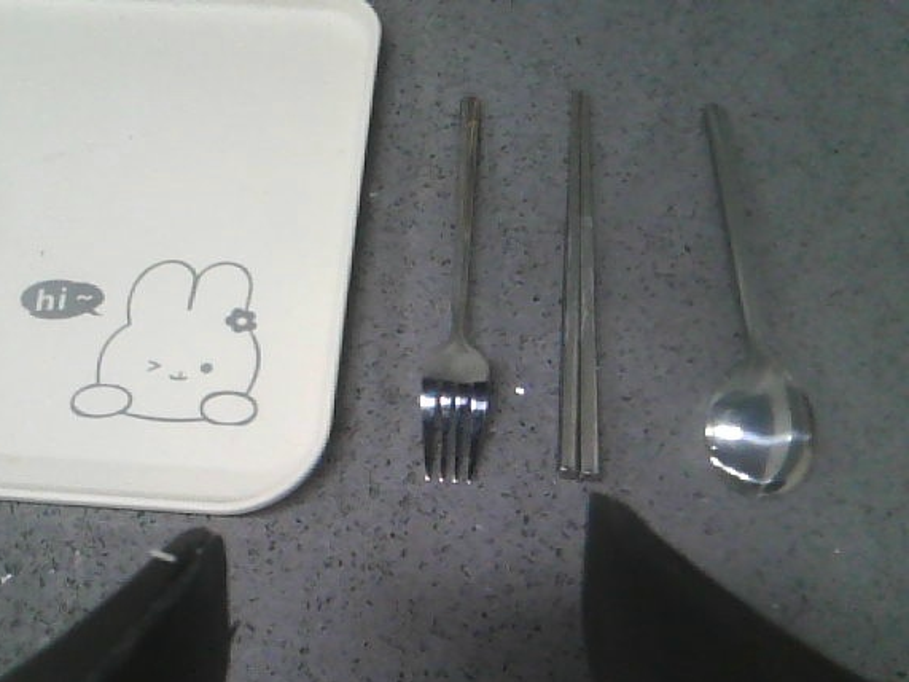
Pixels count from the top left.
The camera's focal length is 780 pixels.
> gripper has to go right for the fork located at (462, 343)? Answer yes or no.
yes
> What is the projected distance from the fingertips to the fork located at (462, 343) along the approach direction? Reply in plain English.
7.1 inches from the fingertips.
